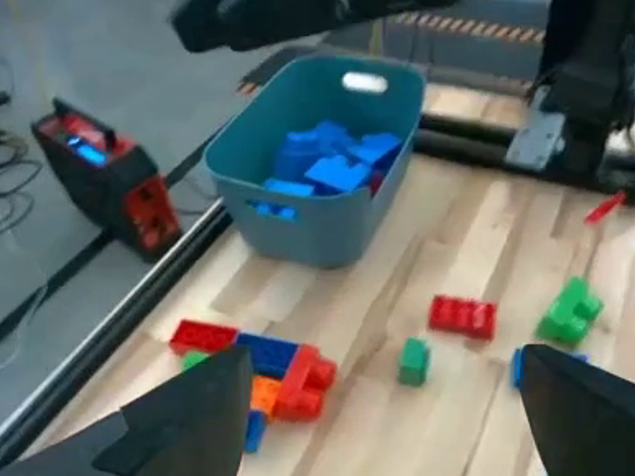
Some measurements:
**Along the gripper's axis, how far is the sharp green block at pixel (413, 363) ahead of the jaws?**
About 323 millimeters

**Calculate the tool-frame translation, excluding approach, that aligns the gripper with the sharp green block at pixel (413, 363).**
54 millimeters to the right / 183 millimeters down

